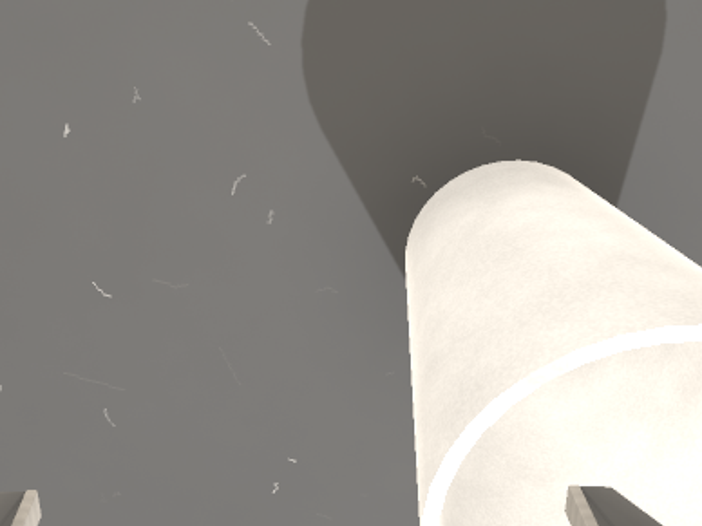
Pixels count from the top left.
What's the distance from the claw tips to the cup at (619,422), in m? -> 0.120
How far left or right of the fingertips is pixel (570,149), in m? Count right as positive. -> +0.074
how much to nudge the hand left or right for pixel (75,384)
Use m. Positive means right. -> -0.068
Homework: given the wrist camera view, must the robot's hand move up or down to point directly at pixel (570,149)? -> up
